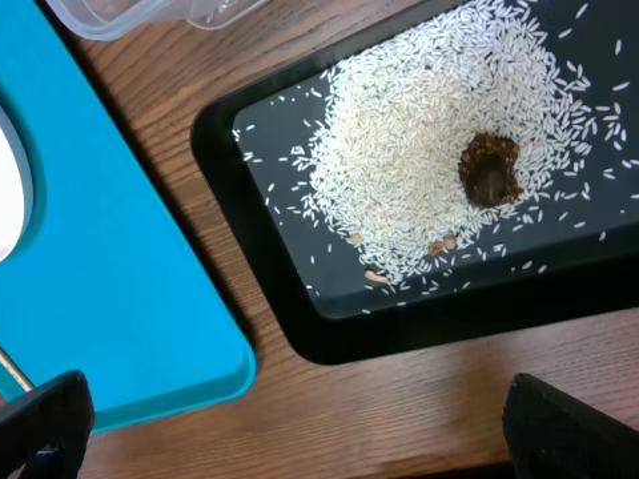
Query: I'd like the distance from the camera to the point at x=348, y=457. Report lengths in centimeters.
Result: 38.9 centimeters.
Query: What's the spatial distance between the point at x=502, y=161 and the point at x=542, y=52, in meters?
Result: 0.058 meters.
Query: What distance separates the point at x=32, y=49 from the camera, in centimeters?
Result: 28.4 centimeters.
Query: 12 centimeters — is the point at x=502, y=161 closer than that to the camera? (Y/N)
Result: N.
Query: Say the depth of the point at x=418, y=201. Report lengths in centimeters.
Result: 27.5 centimeters.
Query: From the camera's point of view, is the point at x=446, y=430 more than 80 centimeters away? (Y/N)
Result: N.
